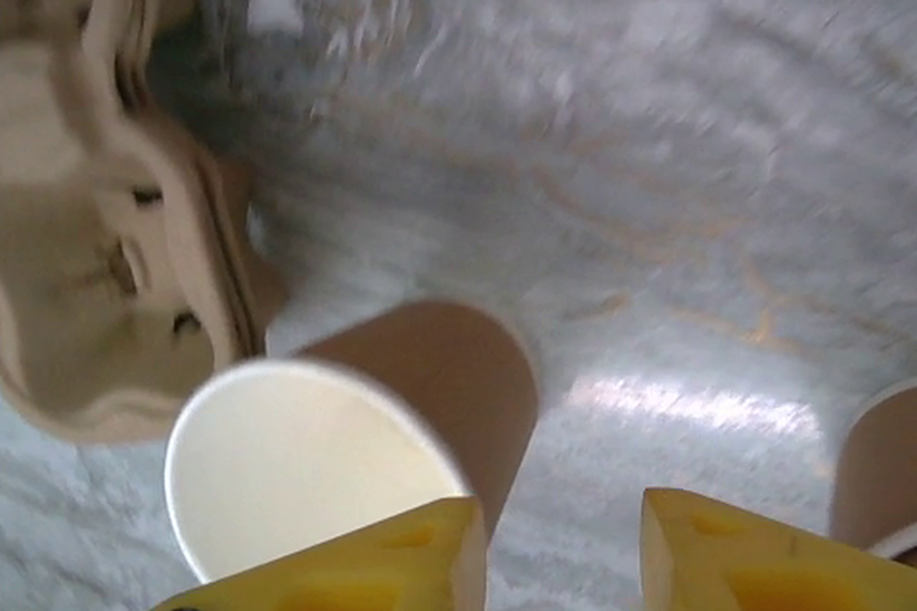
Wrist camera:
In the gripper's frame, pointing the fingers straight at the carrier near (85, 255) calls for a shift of 16.9 centimeters to the left and 4.4 centimeters down.
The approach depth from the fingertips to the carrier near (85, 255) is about 17.0 centimeters.
